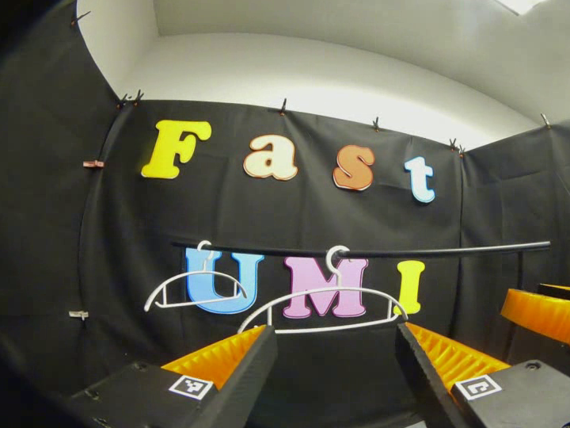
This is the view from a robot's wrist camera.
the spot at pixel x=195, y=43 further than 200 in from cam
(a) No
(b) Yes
(a) No
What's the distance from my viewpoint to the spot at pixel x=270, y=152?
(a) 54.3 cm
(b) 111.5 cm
(b) 111.5 cm
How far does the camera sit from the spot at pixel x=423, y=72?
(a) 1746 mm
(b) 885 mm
(a) 1746 mm
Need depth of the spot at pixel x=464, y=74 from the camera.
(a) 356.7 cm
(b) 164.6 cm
(b) 164.6 cm
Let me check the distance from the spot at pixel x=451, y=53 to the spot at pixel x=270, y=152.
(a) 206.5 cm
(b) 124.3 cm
(a) 206.5 cm
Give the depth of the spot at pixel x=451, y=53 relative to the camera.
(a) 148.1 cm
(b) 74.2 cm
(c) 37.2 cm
(a) 148.1 cm
